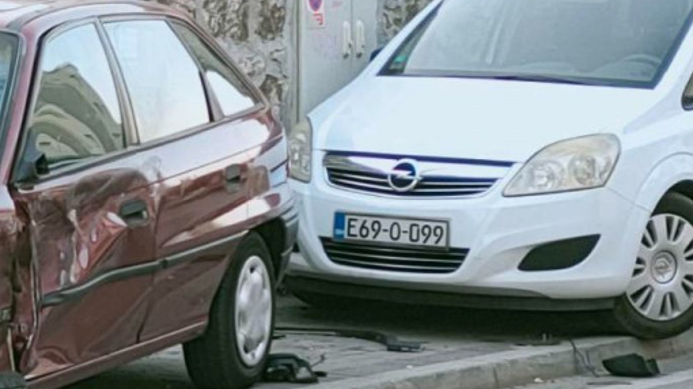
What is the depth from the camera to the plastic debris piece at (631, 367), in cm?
1132.8
